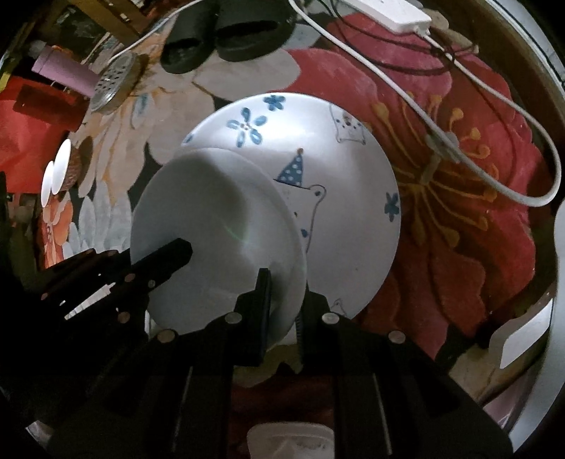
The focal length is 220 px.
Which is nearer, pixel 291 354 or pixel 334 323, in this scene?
pixel 334 323

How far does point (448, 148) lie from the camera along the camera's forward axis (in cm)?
16.2

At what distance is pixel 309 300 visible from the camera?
91 mm

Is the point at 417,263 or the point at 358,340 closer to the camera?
the point at 358,340

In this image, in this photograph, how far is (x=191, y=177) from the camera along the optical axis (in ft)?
0.382

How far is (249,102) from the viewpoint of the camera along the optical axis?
0.499ft

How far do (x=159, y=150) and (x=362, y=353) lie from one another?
0.289 m

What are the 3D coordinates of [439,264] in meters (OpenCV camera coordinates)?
(0.151, 0.037, 0.160)

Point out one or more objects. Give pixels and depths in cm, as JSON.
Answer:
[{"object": "patterned plate", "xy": [338, 169], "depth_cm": 15.8}]

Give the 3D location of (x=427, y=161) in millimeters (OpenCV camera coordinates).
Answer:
(144, -62, 168)

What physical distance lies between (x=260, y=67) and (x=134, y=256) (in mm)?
241

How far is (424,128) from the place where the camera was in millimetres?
169

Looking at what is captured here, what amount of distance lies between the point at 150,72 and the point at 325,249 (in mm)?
398

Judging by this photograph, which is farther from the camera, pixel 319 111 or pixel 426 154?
pixel 426 154

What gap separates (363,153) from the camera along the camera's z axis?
13.6 cm

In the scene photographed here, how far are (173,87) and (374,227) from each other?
12.36 inches

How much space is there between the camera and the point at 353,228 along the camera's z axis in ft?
0.500

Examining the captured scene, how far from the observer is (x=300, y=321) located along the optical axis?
0.080 m
